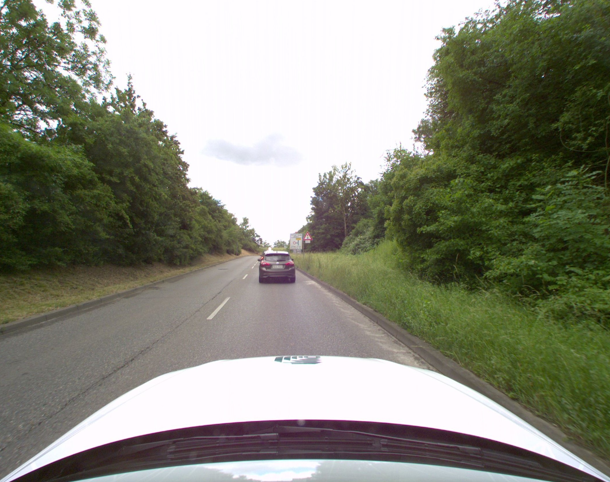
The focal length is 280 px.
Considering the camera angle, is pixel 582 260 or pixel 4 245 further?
pixel 4 245

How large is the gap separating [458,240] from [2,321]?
10047 mm

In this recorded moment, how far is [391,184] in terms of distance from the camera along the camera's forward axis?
8.51 meters

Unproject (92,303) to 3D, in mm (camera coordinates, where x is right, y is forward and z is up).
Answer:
(-5999, 7618, -1755)

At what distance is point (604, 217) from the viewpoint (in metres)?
5.31

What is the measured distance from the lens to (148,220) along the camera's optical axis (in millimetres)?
14345

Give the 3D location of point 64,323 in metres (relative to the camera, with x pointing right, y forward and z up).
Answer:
(-5.21, 5.80, -1.77)

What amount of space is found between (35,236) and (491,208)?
13.1 m

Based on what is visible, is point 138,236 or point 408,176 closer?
point 408,176

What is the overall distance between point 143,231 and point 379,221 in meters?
21.0

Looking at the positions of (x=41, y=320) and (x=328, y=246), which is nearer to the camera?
(x=41, y=320)

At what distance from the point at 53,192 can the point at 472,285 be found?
12.8 metres

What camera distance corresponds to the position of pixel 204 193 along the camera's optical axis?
36403 mm

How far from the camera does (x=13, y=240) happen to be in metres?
7.64

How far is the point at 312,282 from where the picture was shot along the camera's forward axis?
13.6m

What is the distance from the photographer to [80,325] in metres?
5.67

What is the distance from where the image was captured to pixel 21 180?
7.87 m

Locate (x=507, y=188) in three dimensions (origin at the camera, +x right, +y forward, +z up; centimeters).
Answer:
(544, 783, 138)

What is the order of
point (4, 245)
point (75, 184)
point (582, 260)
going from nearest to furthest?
point (582, 260) → point (4, 245) → point (75, 184)

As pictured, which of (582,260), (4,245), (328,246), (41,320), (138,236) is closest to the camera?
(582,260)

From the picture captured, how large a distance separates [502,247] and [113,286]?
1258 centimetres

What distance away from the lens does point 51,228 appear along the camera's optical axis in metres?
8.88

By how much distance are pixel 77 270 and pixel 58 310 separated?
5352mm
